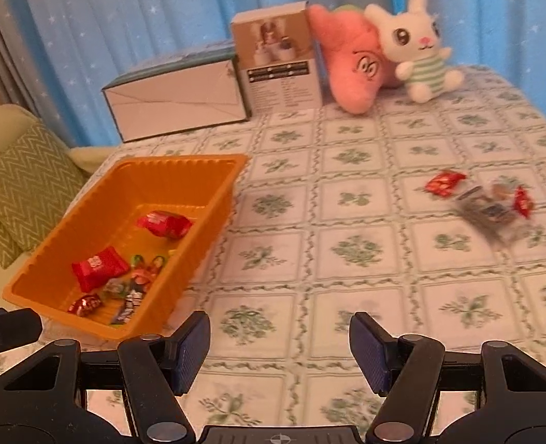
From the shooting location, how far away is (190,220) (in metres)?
0.485

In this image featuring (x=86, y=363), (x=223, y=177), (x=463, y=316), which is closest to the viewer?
(x=86, y=363)

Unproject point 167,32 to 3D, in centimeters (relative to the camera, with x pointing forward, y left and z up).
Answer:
(96.9, 29.7, 53.2)

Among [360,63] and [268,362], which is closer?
[268,362]

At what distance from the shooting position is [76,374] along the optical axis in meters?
0.071

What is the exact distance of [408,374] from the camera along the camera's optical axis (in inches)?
2.90

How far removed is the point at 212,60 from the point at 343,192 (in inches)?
13.62

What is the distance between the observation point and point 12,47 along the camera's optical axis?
1136 millimetres

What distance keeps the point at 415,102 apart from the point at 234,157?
35.5 centimetres

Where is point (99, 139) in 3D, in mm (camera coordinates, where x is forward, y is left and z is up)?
(1376, 675, 320)

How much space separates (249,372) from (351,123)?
431 millimetres

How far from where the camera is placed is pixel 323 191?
1.557 feet

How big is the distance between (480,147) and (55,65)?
4.578ft

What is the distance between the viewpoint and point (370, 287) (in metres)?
0.347

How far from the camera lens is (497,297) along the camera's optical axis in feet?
0.985

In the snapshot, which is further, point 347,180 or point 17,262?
point 17,262

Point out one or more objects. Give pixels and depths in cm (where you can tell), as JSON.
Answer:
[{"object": "orange tray", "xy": [176, 161], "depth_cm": 49.1}, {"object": "clear dark-filled packet", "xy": [491, 208]}, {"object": "small red candy", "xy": [444, 183], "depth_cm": 42.0}]

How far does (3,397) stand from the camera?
5.7 cm
